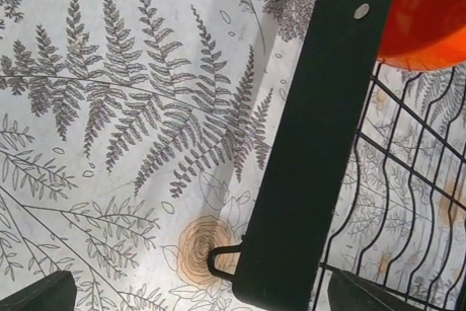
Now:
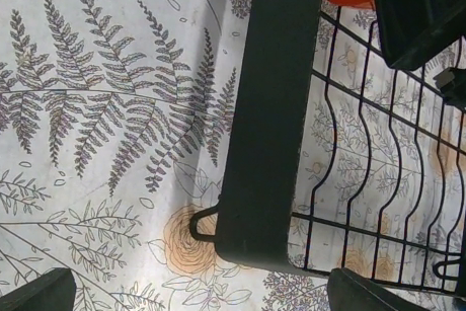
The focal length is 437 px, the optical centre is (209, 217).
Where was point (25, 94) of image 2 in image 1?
[70, 81]
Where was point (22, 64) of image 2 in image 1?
[72, 51]
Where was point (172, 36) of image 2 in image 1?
[218, 48]
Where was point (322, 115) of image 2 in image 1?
hidden
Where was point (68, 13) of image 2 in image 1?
[124, 9]
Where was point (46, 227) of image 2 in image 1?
[67, 216]
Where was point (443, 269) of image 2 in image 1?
out of view
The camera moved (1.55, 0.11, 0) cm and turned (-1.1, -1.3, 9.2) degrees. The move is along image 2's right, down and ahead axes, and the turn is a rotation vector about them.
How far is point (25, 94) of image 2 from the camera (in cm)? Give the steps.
Match in image 1: (70, 81)
Lens distortion: small
Corrected for the turn = (70, 81) rotated by (1.1, 1.3, -9.2) degrees = (60, 96)
Shift in x = 60 − 25 = 35 px
Pixels from centre = 60 − 209 = -149 px
Depth = (focal length × move right − pixels from centre × move ahead) / shift = (437 × 1.55 − (-149) × 0) / 35 = (677.35 − 0) / 35 = 677.35 / 35 = 19.4 cm
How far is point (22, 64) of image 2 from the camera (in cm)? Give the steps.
Match in image 1: (72, 51)
Lens distortion: small
Corrected for the turn = (72, 51) rotated by (1.1, 1.3, -9.2) degrees = (57, 66)
Shift in x = 57 − 22 = 35 px
Pixels from centre = 57 − 209 = -152 px
Depth = (focal length × move right − pixels from centre × move ahead) / shift = (437 × 1.55 − (-152) × 0) / 35 = (677.35 − 0) / 35 = 677.35 / 35 = 19.4 cm
